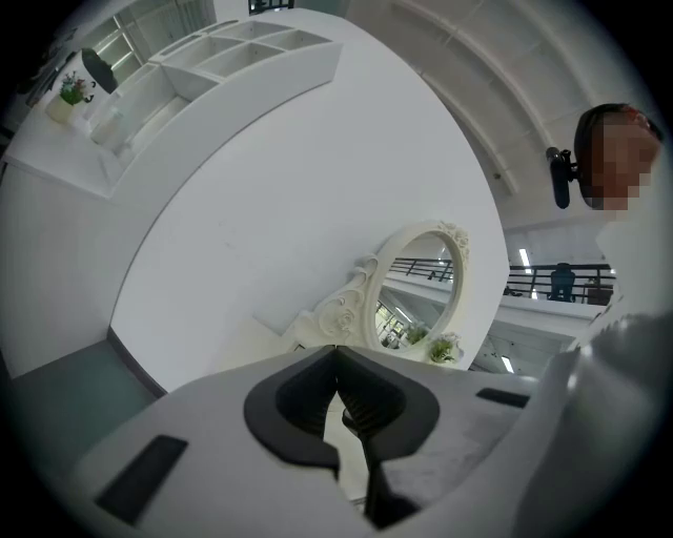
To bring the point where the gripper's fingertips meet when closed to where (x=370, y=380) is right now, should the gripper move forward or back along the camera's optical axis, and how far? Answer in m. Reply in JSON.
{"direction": "back", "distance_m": 0.039}

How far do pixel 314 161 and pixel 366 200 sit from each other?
26.3 centimetres

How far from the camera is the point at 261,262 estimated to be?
53.3cm

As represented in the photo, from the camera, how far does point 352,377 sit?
85 millimetres

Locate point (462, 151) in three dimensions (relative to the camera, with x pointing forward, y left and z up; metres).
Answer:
(0.761, -0.867, 0.804)

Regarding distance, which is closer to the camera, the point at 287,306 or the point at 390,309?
the point at 287,306

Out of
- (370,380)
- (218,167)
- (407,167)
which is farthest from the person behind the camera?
(407,167)

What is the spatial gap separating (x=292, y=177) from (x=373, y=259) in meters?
0.43

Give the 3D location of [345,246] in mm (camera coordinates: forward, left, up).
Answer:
(592, -40, 86)

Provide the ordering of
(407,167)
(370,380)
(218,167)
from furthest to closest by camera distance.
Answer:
(407,167)
(218,167)
(370,380)

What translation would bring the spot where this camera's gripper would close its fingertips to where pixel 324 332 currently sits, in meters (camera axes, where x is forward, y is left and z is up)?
(0.393, 0.043, -0.156)

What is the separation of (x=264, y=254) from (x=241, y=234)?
0.11 m

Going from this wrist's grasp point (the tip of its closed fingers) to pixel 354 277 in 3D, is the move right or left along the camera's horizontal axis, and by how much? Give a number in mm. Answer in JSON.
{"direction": "right", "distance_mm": 62}

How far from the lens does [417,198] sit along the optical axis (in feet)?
2.16

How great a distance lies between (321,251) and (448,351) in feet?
2.10

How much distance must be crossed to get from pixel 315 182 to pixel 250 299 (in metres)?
0.50

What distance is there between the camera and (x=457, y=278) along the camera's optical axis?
691mm

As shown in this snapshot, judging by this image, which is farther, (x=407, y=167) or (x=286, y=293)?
(x=407, y=167)

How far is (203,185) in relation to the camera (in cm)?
47.8

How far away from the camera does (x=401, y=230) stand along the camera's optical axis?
0.59m

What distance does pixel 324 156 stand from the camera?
574 millimetres

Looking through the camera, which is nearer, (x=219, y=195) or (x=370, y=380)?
(x=370, y=380)

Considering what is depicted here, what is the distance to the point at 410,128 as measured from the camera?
0.67 meters

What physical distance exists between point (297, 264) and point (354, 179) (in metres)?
0.42

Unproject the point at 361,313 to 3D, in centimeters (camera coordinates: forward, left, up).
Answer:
(53.6, -9.1, -15.4)

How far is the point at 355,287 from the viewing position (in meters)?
0.53

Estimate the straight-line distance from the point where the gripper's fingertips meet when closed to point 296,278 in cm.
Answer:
47.1
